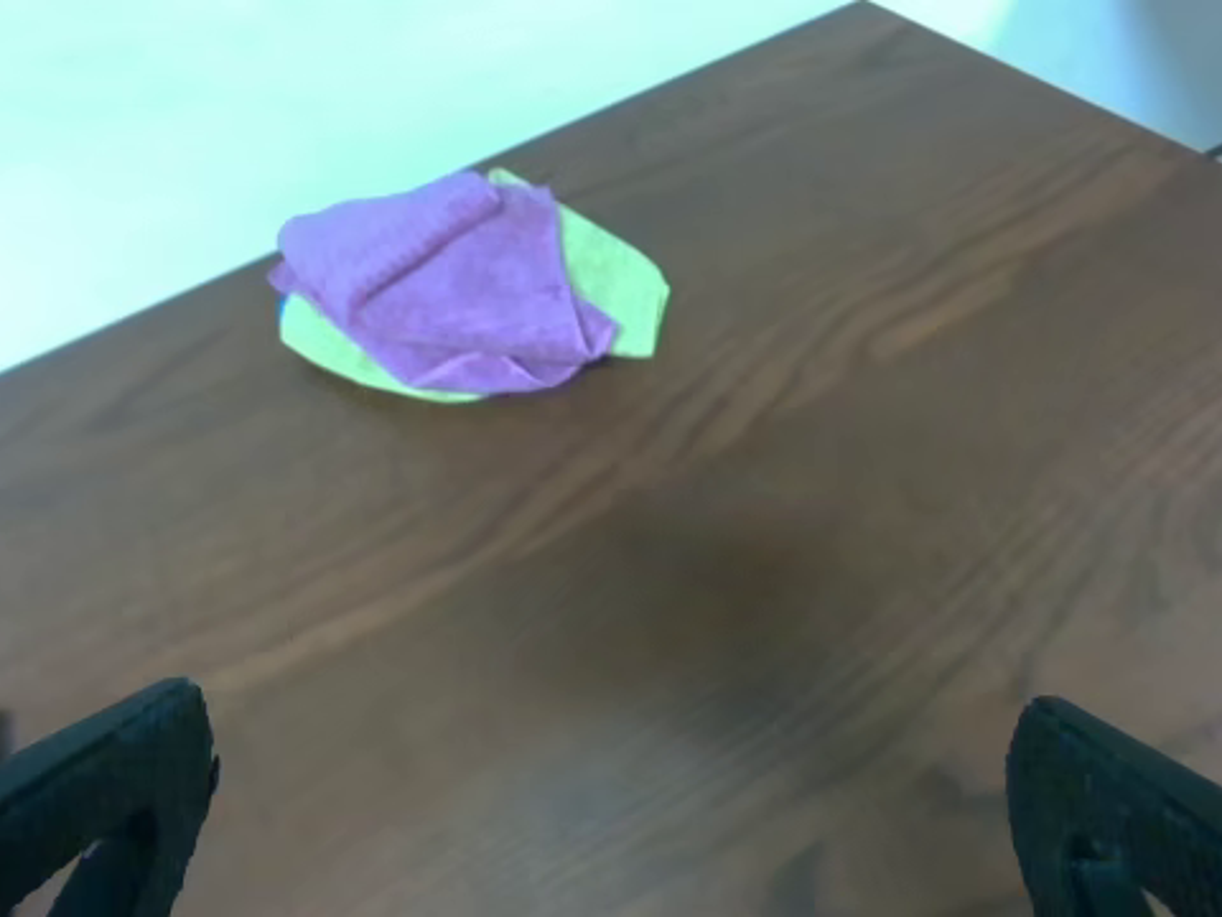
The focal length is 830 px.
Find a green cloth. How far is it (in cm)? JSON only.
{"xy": [614, 276], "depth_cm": 49.0}
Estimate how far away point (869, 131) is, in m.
0.591
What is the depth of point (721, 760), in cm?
33.5
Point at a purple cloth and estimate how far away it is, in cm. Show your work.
Pixel: (426, 266)
Endpoints: (415, 192), (466, 392)
Apparent size = √((466 − 415)² + (392 − 192)²) = 206 px
True size ≈ 12.4 cm
Distance from the camera = focal length × true size ÷ apparent size = 830 × 12.4 ÷ 206 = 50.0 cm
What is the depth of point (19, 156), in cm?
53.1
